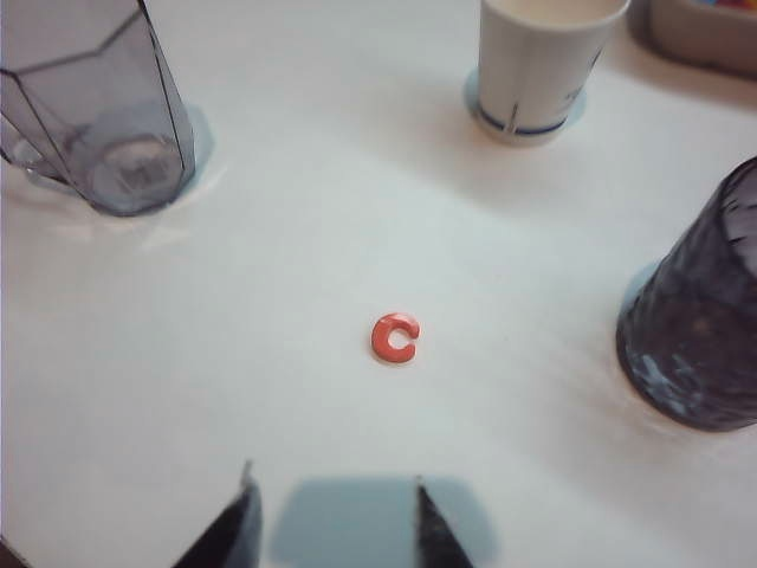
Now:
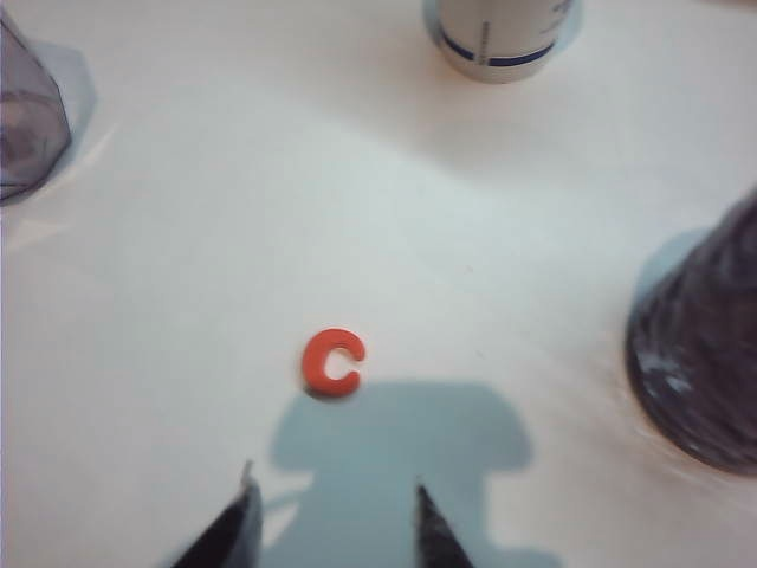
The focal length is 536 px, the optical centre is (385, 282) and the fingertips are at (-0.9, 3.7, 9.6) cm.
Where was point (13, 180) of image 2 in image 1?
[148, 197]
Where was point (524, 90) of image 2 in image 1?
[542, 153]
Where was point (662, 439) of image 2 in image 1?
[644, 403]
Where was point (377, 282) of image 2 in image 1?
[429, 282]
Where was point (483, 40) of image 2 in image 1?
[512, 116]
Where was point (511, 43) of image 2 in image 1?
[532, 118]
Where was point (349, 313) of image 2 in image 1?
[407, 300]
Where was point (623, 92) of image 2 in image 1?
[617, 158]
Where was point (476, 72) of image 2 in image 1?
[505, 139]
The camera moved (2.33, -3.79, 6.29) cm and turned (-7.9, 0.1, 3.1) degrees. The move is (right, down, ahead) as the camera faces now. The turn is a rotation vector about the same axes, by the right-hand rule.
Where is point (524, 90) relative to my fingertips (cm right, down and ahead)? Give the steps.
Match in image 1: (542, 153)
Lens distortion: small
Corrected for the turn = (542, 153) rotated by (7.9, -0.1, -3.1) degrees = (539, 63)
Disparity in y = 63 - 90 = -27 px
Pixels from centre = 63 - 282 = -219 px
Depth = (focal length * move down - pixels from centre * move ahead) / disparity = (536 * (-3.79) - (-219) * 6.29) / (-27) = (-2031.44 - (-1377.51)) / (-27) = -653.93 / (-27) = 24.2 cm
Right of the camera = (x - centre x) * depth / focal length = (524 - 385) * 24.2 / 536 = 6.3 cm
Down from the camera = (y - centre y) * depth / focal length = (90 - 282) * 24.2 / 536 = -8.7 cm
Offset = (right, down, depth) - fingertips = (6.3, -8.7, 24.2) - (-0.9, 3.7, 9.6) = (7.2, -12.4, 14.6) cm
Would closing now pinch that exact spot? no
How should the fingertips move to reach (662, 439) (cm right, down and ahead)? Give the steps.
Match in image 1: (644, 403)
Lens distortion: small
Corrected for the turn = (644, 403) rotated by (7.9, -0.1, -3.1) degrees = (642, 313)
Disparity in y = 313 - 439 = -126 px
Pixels from centre = 313 - 282 = 31 px
Depth = (focal length * move down - pixels from centre * move ahead) / disparity = (536 * (-3.79) - 31 * 6.29) / (-126) = (-2031.44 - 194.99) / (-126) = -2226.43 / (-126) = 17.7 cm
Right of the camera = (x - centre x) * depth / focal length = (662 - 385) * 17.7 / 536 = 9.1 cm
Down from the camera = (y - centre y) * depth / focal length = (439 - 282) * 17.7 / 536 = 5.2 cm
Offset = (right, down, depth) - fingertips = (9.1, 5.2, 17.7) - (-0.9, 3.7, 9.6) = (10.0, 1.5, 8.1) cm
Would closing now pinch that exact spot? no
